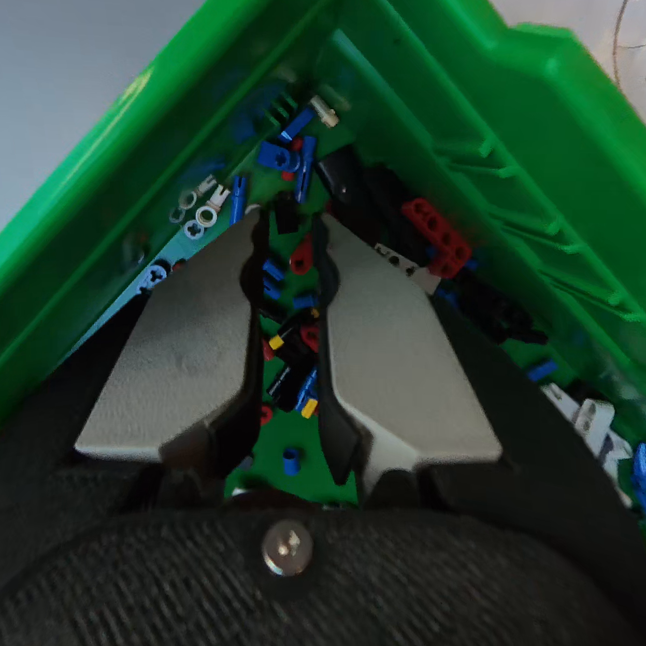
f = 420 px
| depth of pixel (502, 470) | 7 cm. |
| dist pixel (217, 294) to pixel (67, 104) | 10 cm. |
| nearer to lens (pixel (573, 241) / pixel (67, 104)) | Pixel (573, 241). |
